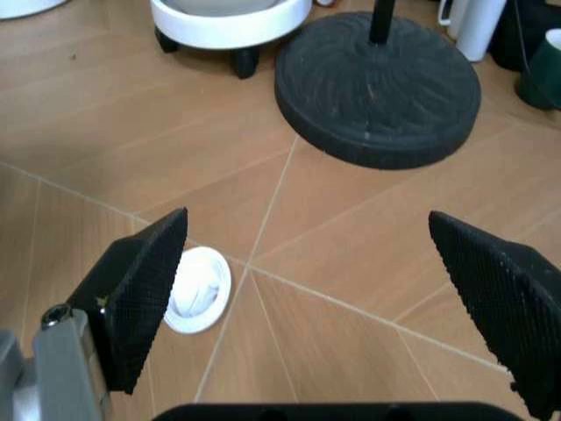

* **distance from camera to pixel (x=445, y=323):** 364 mm.
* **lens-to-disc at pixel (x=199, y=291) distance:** 387 mm.
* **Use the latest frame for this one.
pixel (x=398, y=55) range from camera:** 584 mm.
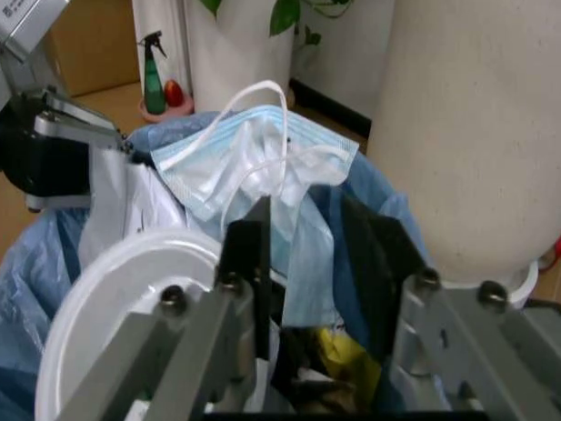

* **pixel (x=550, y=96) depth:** 391 mm.
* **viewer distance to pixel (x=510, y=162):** 438 mm.
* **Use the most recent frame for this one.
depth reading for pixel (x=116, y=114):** 1182 mm.
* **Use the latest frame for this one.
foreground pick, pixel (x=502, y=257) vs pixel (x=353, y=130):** Pixel (x=502, y=257).
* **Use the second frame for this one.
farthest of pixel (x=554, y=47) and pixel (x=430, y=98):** Pixel (x=430, y=98).
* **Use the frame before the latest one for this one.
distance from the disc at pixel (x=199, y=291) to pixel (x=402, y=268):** 285 mm.
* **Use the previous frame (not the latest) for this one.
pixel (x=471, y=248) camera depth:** 98 mm.
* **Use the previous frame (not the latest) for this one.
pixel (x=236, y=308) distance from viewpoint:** 379 mm.
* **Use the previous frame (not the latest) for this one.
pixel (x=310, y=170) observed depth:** 507 mm.
